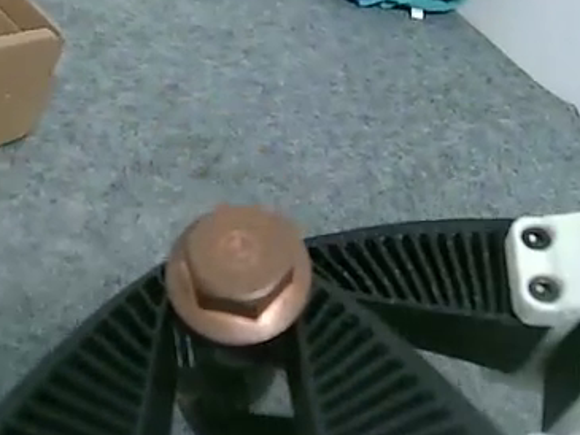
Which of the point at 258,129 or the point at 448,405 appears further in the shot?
the point at 258,129

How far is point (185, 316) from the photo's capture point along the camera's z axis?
0.11 meters

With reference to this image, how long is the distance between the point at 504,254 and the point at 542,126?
504 mm

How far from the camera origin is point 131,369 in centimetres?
10.0

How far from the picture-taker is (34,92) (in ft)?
1.09

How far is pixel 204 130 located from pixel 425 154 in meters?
0.17

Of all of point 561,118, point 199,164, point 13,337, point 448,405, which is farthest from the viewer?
point 561,118

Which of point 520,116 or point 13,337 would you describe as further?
point 520,116

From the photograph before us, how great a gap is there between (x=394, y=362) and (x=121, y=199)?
0.27 metres

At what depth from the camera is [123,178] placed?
0.36 meters

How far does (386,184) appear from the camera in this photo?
46.8 centimetres

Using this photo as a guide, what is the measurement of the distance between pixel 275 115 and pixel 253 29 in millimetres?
81

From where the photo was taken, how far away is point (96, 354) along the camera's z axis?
103 millimetres

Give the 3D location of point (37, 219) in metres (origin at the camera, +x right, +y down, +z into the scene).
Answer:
(-0.114, 0.001, 0.325)

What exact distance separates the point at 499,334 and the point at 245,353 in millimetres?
63

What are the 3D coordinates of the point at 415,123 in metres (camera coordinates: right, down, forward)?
(0.092, -0.069, 0.527)

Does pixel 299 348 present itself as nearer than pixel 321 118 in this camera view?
Yes

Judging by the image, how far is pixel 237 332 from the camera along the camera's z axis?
0.364 feet

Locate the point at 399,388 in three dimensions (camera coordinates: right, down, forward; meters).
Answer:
(0.014, 0.022, 0.096)

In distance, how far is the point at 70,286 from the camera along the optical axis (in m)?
0.31

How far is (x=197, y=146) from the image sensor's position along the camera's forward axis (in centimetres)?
40.4

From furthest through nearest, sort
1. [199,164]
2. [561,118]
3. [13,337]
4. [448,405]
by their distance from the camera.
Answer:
[561,118], [199,164], [13,337], [448,405]

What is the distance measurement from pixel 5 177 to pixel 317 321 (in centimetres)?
26.3
